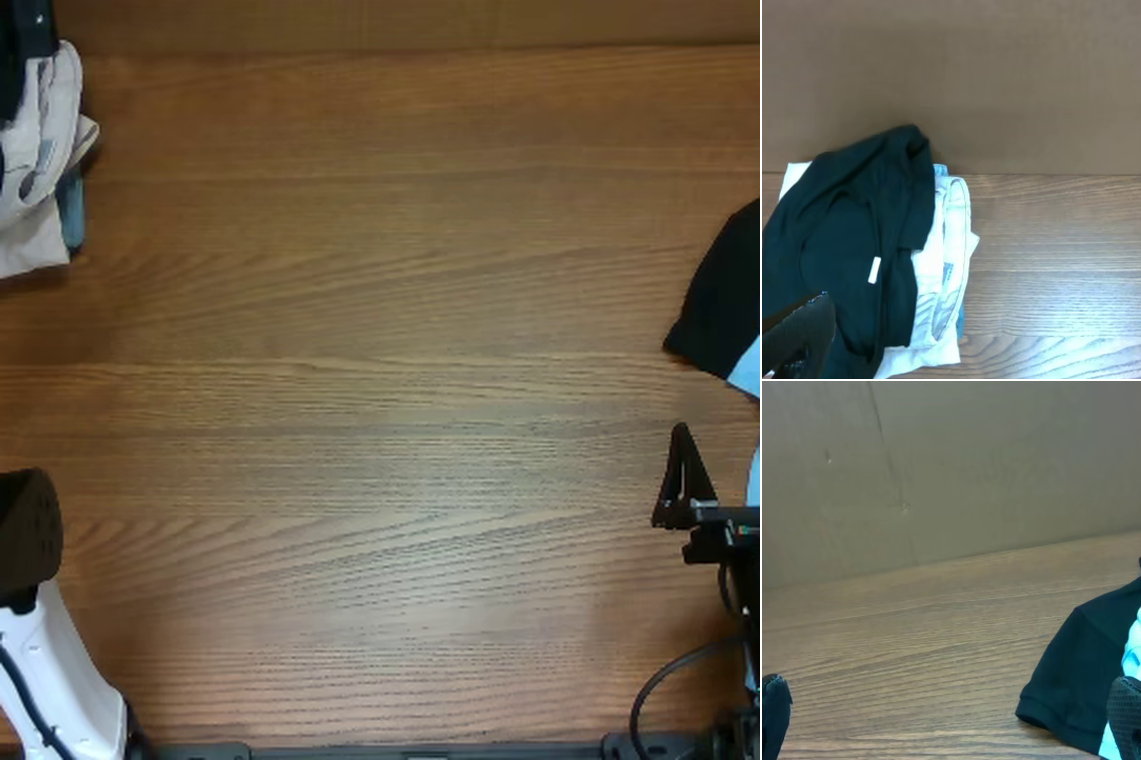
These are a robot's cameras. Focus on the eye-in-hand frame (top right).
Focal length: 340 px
Q1. Can you confirm the dark garment at (841, 253) lies to the right of the end effector?
A1. nope

Q2. How far must the jaws travel forward to reach the level of the dark garment at (841, 253), in centimeters? Tell me briefly.
A2. Around 23.3 cm forward.

